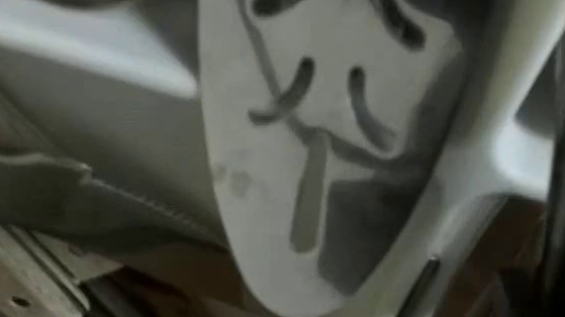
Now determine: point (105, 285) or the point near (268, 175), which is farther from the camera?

point (105, 285)

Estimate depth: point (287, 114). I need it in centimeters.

13.9

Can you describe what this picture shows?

It is a blurry close-up of a pale, rounded plate with cut-out openings, with smooth white curved parts and darker grey and brown surfaces around it.

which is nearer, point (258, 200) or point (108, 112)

point (258, 200)

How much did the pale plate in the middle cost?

I can't tell its price from the photo.

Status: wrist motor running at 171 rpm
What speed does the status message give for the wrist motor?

The wrist motor is running at 171 rpm.

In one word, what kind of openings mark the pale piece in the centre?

Slots

